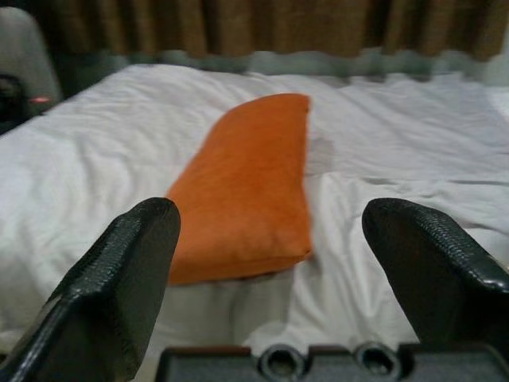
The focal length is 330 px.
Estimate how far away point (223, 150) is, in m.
0.496
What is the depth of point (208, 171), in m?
0.455
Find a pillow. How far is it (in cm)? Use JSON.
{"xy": [239, 198], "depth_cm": 38.4}
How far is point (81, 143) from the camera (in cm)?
80.1
